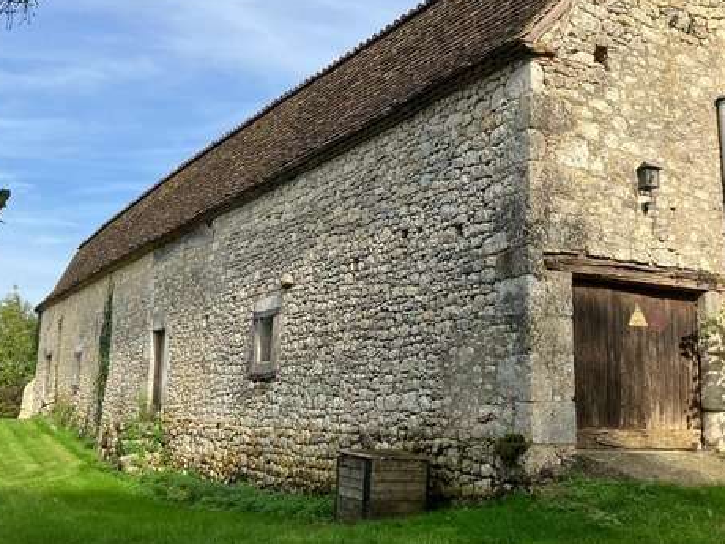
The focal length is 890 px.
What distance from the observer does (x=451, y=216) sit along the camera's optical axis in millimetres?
9291

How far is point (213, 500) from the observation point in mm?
11833

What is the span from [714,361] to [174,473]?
9.16 meters

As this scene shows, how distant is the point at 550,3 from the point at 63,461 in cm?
1393

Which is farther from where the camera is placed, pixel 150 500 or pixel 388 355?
pixel 150 500

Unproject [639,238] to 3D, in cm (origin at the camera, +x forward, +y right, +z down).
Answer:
(900, 284, -34)

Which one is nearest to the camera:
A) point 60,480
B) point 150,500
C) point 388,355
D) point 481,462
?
point 481,462

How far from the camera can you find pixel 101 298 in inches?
898

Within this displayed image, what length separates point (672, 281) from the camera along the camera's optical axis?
361 inches

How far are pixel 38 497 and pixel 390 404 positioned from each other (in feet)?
17.5

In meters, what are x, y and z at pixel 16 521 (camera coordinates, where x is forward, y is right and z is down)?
(9.64, -3.61, 2.59)

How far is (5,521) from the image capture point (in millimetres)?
9634

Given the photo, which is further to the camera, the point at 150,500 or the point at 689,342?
the point at 150,500

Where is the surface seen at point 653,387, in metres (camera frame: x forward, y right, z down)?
(9.20, 3.03, 1.20)

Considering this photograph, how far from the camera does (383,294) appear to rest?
1035 cm

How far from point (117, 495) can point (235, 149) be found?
7.29m

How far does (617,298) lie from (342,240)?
376cm

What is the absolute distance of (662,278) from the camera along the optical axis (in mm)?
9073

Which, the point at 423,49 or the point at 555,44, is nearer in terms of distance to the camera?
the point at 555,44

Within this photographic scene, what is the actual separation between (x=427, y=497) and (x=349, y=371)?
2.27 m

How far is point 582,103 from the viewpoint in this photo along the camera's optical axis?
878 centimetres

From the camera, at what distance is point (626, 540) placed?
6.42 m

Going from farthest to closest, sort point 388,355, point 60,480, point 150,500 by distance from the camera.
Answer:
point 60,480
point 150,500
point 388,355
